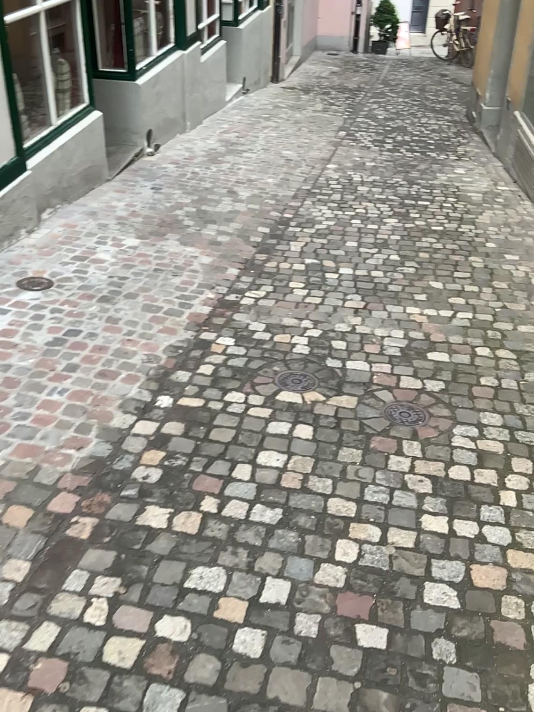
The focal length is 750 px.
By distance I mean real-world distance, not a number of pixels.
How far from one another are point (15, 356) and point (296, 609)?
1750 millimetres

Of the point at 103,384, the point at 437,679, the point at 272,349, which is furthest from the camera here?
the point at 272,349

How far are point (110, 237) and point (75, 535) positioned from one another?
2684 millimetres

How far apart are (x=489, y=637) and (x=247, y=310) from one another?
7.12ft

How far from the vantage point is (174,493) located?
2505mm

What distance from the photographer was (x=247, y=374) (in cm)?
324

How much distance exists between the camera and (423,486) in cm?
259

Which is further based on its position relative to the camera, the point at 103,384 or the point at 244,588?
the point at 103,384

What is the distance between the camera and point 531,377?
329 cm

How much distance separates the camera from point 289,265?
4.44m

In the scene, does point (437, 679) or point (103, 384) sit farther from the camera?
point (103, 384)

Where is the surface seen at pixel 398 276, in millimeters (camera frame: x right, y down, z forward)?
(768, -468, 4356)

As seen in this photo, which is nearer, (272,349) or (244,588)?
(244,588)

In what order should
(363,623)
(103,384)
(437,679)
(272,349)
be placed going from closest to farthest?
(437,679), (363,623), (103,384), (272,349)

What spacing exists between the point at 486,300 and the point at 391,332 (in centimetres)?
72

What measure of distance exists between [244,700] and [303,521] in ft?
2.22

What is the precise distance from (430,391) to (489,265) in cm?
168

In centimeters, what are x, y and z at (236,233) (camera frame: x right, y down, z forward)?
(-20, -80, 487)

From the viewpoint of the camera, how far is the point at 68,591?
2089 millimetres

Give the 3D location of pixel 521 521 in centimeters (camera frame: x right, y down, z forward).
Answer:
(82, 53, 245)

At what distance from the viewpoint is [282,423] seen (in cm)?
291

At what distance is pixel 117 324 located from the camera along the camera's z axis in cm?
356

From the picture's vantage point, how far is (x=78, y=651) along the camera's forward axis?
192 cm
